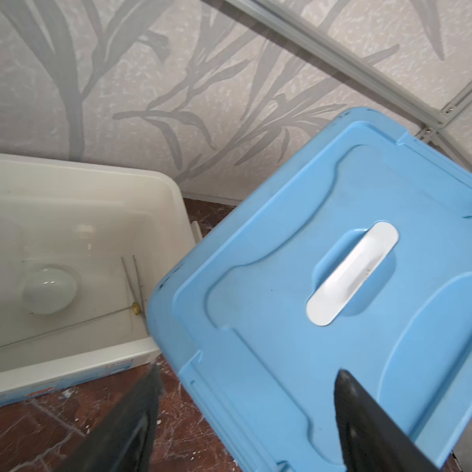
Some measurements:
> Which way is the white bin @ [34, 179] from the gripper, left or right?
Left
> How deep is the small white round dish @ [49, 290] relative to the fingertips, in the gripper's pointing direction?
26cm
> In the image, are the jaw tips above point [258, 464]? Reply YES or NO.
YES
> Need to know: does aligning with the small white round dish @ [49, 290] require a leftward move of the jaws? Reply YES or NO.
YES
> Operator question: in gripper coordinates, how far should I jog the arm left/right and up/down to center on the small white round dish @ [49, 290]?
29cm left, 16cm down
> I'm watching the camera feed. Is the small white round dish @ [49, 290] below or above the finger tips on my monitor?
Above
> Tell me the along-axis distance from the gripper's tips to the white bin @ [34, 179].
25cm
